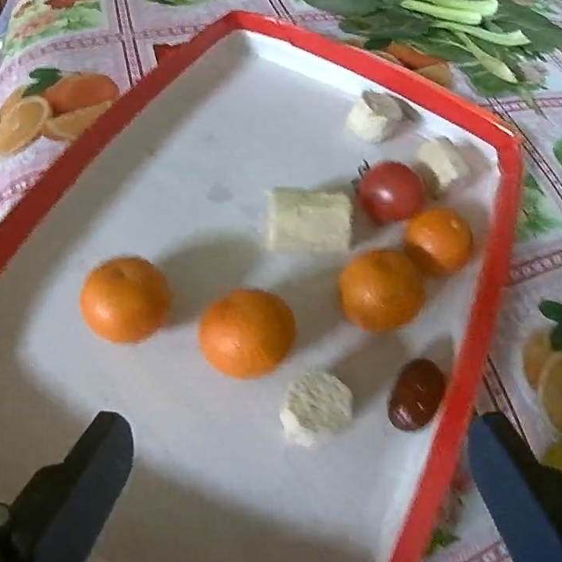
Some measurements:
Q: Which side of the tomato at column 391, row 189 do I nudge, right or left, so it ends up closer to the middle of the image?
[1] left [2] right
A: [2] right
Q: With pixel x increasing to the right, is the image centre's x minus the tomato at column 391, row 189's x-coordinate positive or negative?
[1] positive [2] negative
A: [2] negative
